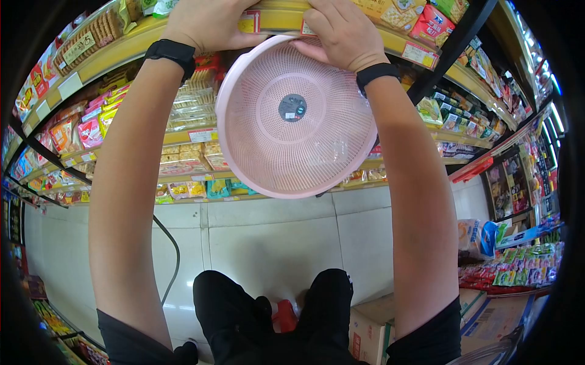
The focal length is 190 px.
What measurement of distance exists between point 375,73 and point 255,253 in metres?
0.98

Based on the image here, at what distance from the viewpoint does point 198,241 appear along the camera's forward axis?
952 mm

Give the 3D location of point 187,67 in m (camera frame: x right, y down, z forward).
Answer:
(-0.115, -0.129, 0.165)

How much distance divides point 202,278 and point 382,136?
64.6 cm

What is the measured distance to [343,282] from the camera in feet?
1.98

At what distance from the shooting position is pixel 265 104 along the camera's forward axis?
35.5 cm

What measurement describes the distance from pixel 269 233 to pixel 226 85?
0.90 m

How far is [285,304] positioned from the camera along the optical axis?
845mm

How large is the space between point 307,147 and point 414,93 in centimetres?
29.3

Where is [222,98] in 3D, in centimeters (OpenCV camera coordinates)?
(-9.0, -11.2, 23.3)

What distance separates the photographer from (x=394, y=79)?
0.638ft

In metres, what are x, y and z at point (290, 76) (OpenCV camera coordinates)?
(0.009, -0.207, 0.337)

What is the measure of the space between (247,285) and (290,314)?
0.29 meters

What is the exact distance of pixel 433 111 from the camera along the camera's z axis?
0.46 m

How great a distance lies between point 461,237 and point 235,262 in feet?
5.05

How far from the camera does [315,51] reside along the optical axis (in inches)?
9.15

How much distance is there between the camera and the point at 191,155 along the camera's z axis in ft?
1.68

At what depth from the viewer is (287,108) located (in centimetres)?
37.2
